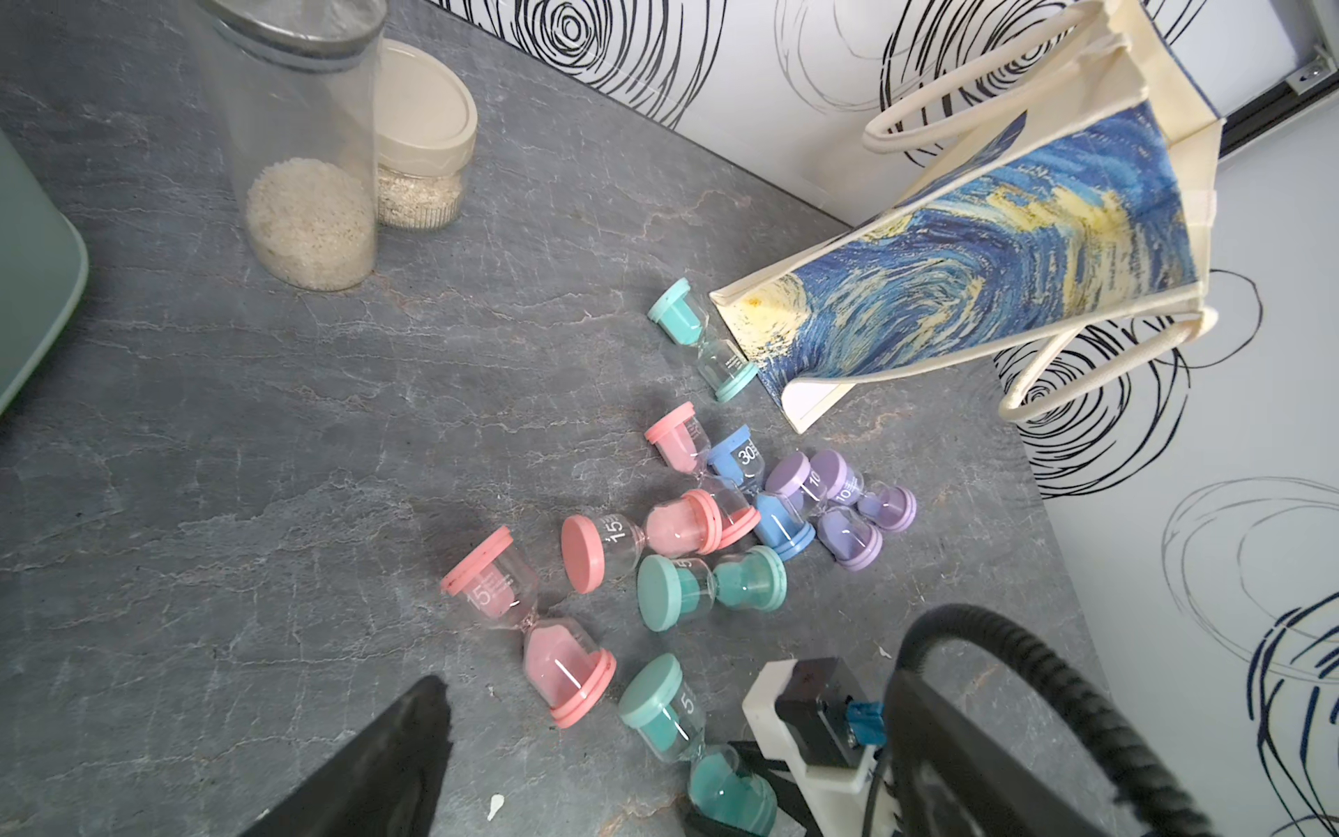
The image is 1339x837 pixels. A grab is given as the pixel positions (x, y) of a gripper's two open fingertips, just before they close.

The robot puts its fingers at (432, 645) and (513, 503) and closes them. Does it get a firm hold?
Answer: Yes

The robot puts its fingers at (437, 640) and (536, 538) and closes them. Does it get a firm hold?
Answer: Yes

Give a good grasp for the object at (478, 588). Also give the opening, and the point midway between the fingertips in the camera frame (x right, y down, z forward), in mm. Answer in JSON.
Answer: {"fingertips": [[464, 530], [513, 629]], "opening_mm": 59, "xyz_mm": [-100, 83, 266]}

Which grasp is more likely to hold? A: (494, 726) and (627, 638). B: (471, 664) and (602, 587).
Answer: A

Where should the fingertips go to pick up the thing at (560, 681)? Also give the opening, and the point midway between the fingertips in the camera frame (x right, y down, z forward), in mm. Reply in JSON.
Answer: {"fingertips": [[508, 694], [601, 622]], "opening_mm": 62, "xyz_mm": [-61, 125, 268]}

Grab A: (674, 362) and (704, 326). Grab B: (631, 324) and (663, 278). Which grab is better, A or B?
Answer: A

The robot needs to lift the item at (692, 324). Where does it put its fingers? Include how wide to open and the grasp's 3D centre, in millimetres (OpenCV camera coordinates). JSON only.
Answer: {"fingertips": [[674, 363], [707, 328]], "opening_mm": 60, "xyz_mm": [23, -65, 419]}

